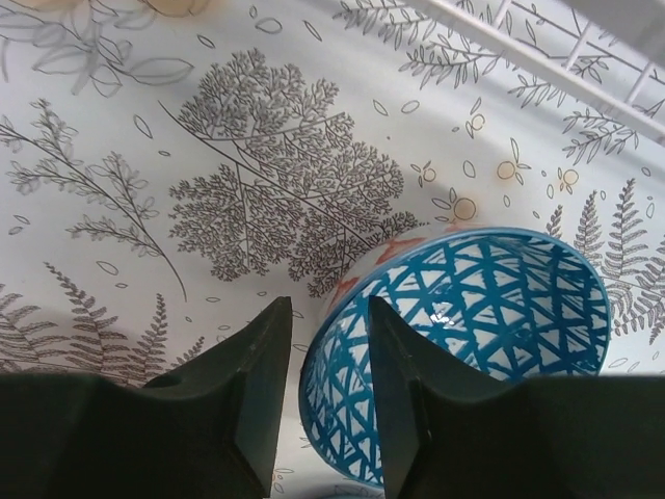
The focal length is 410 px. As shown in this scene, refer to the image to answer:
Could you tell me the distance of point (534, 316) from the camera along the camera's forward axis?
0.576ft

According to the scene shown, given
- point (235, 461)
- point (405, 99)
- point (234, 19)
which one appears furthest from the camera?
point (405, 99)

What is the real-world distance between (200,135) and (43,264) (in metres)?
0.082

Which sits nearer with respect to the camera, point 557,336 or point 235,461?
point 235,461

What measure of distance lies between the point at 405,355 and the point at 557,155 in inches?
5.45

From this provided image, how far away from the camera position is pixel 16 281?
160 millimetres

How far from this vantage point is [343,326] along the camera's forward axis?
17.5cm

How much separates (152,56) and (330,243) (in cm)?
9.6

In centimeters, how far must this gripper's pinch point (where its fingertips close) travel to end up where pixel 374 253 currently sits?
3.1

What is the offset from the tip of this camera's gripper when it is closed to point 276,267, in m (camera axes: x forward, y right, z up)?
(0.029, -0.023, 0.013)

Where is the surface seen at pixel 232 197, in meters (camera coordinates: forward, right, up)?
(0.162, -0.040, 0.023)

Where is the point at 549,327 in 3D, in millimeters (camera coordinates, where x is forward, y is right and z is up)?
(170, 91, -31)

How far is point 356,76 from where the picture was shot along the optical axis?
0.151 meters

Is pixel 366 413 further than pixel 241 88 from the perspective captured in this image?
Yes

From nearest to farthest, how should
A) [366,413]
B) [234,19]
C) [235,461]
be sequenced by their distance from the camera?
[235,461] → [234,19] → [366,413]

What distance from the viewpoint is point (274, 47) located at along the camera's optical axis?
0.467 feet

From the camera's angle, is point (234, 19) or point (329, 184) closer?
point (234, 19)

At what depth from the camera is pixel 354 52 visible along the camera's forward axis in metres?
0.148

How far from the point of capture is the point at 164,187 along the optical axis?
156 mm

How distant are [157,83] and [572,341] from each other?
18.4 centimetres

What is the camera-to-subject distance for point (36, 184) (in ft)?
0.482

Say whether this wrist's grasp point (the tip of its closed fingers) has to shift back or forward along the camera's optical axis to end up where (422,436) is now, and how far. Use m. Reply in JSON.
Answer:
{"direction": "back", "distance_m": 0.086}

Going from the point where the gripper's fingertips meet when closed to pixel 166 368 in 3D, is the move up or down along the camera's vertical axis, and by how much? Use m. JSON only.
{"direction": "down", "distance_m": 0.034}

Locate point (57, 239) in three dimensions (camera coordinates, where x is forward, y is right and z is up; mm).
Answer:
(156, -107, 6)

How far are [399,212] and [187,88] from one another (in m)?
0.096

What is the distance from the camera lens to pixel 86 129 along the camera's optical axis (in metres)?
0.143

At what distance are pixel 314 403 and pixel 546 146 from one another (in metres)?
0.145
